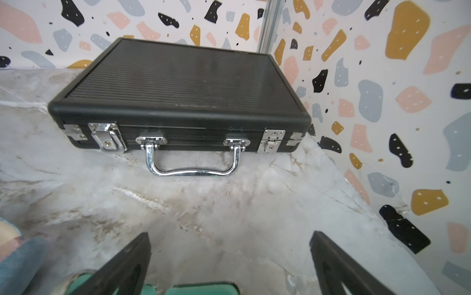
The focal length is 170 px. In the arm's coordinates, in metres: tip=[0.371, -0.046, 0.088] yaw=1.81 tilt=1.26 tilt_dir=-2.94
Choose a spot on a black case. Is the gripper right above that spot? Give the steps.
Black case: at (200, 95)
Where the gripper would land: (222, 272)
Error right in the picture ≈ -0.043 m
Error up in the picture ≈ 0.161 m
Picture right, in the arm's axes = (cos(yaw), sin(yaw)) = (cos(1.81), sin(1.81)) = (-0.237, 0.972)
Picture up, in the arm's axes = (-sin(yaw), cos(yaw)) = (-0.972, -0.237)
Move = error right × picture right + error up × picture up = -0.043 × (-0.237, 0.972) + 0.161 × (-0.972, -0.237) = (-0.146, -0.080) m
Target = tip + move = (0.371, -0.046) + (-0.146, -0.080) = (0.225, -0.126) m
Length of the move = √((-0.146)² + (-0.080)²) = 0.166 m
Lined up (within 0.02 m)? 0.166 ≥ 0.02, so no
